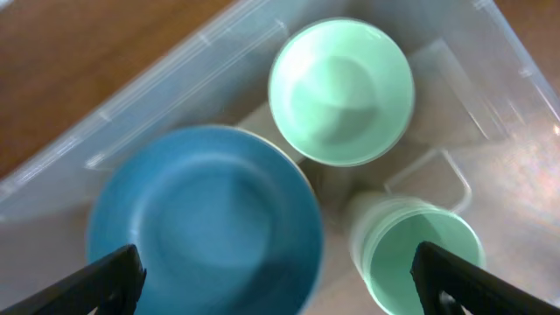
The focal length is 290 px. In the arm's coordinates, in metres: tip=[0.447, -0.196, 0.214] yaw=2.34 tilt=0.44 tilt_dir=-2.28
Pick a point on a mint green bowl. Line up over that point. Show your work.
Mint green bowl: pixel (341, 84)
Where the gripper would land: (287, 190)
Gap right in the picture ≈ 0.053 m
Gap up in the picture ≈ 0.103 m
Picture right, in the arm's axes = (cos(yaw), sin(yaw)) = (cos(2.34), sin(2.34)) = (-0.696, 0.718)
Picture up, in the arm's axes = (-sin(yaw), cos(yaw)) = (-0.718, -0.696)
Move = gap right * picture right + gap up * picture up = 0.053 * (-0.696, 0.718) + 0.103 * (-0.718, -0.696) = (-0.111, -0.034) m
New position = tip + move = (0.447, -0.196) + (-0.111, -0.034) = (0.336, -0.230) m
Distance to move = sqrt((-0.111)^2 + (-0.034)^2) = 0.116 m
Lined up already (within 0.02 m)? 0.116 >= 0.02, so no
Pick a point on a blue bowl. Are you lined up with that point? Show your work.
Blue bowl: pixel (206, 200)
Where the gripper would land: (287, 190)
Gap right in the picture ≈ -0.083 m
Gap up in the picture ≈ -0.015 m
Picture right, in the arm's axes = (cos(yaw), sin(yaw)) = (cos(2.34), sin(2.34)) = (-0.696, 0.718)
Picture up, in the arm's axes = (-sin(yaw), cos(yaw)) = (-0.718, -0.696)
Move = gap right * picture right + gap up * picture up = -0.083 * (-0.696, 0.718) + (-0.015) * (-0.718, -0.696) = (0.069, -0.049) m
New position = tip + move = (0.447, -0.196) + (0.069, -0.049) = (0.516, -0.245) m
Distance to move = sqrt(0.069^2 + (-0.049)^2) = 0.085 m
Lined up (within 0.02 m)? 0.085 >= 0.02, so no
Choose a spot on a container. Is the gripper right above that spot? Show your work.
Container: pixel (471, 161)
Where the gripper would land: (287, 190)
Gap right in the picture ≈ 0.199 m
Gap up in the picture ≈ 0.027 m
Picture right, in the arm's axes = (cos(yaw), sin(yaw)) = (cos(2.34), sin(2.34)) = (-0.696, 0.718)
Picture up, in the arm's axes = (-sin(yaw), cos(yaw)) = (-0.718, -0.696)
Move = gap right * picture right + gap up * picture up = 0.199 * (-0.696, 0.718) + 0.027 * (-0.718, -0.696) = (-0.158, 0.124) m
New position = tip + move = (0.447, -0.196) + (-0.158, 0.124) = (0.289, -0.072) m
Distance to move = sqrt((-0.158)^2 + 0.124^2) = 0.201 m
Lined up (within 0.02 m)? 0.201 >= 0.02, so no
